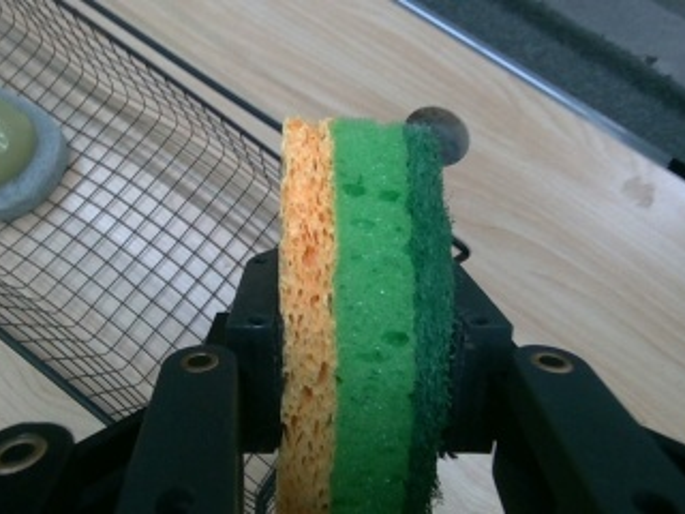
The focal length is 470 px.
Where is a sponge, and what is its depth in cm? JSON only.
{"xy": [364, 262], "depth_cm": 7.4}
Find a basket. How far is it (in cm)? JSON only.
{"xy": [97, 281], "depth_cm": 28.4}
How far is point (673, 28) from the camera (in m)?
1.176
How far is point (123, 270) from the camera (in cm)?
28.7
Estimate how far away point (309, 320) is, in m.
0.074
